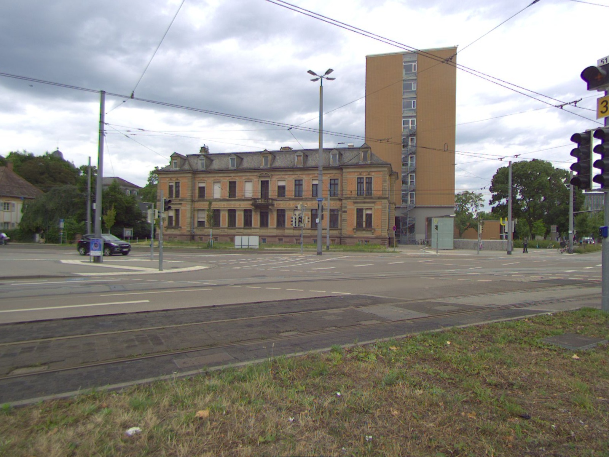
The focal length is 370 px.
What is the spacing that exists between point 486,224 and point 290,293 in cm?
7767

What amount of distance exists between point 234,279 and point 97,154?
1303cm

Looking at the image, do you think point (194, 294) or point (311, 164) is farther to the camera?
point (311, 164)

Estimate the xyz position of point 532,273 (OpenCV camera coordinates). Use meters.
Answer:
(9.33, 1.75, 15.25)

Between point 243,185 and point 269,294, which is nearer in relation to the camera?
point 269,294

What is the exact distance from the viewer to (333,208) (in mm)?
53115

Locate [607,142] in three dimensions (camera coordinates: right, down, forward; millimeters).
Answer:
(5609, -1526, 6910)

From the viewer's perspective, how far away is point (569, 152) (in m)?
7.25

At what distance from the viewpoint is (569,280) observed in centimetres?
1323

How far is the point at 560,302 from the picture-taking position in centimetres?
859

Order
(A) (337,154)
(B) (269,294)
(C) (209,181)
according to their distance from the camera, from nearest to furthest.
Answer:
(B) (269,294)
(A) (337,154)
(C) (209,181)

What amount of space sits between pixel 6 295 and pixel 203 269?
8.03 m

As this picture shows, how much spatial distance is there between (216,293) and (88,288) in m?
3.86

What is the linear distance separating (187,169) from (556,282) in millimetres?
53312

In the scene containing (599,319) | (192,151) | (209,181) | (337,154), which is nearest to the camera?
(599,319)

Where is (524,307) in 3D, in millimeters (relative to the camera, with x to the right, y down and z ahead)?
(4745, 1641, 8035)

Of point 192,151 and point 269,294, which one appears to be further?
point 192,151

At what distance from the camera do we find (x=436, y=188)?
74955 mm

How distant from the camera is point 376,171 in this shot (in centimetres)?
5057

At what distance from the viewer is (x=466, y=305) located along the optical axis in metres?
8.22

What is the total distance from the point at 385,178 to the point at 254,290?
156 ft

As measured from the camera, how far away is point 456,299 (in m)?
8.89

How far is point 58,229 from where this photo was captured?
57.3 m
